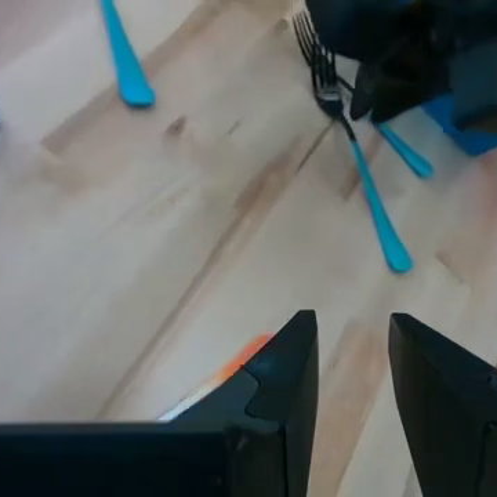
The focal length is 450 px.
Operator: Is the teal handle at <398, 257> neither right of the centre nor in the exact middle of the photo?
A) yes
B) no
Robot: B
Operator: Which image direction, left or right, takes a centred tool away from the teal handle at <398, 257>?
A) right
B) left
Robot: B
